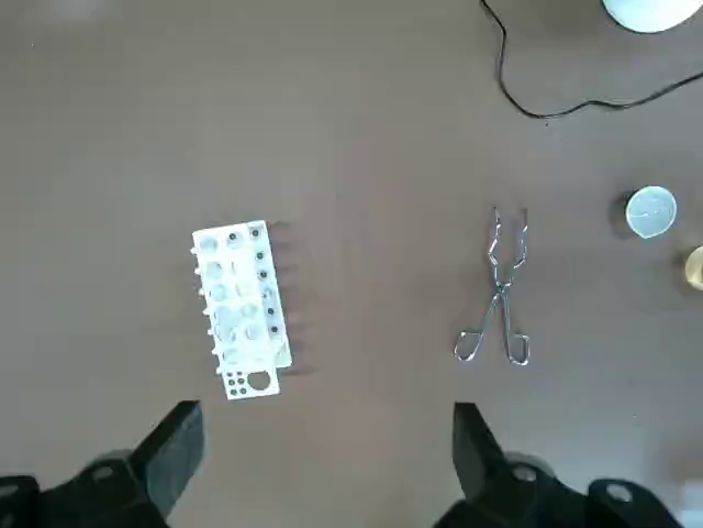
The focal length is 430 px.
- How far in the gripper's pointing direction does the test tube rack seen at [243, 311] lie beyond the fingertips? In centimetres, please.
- Approximately 37.8 cm.
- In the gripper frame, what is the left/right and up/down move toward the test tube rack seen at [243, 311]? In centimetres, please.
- Left 13.7 cm, down 5.1 cm.
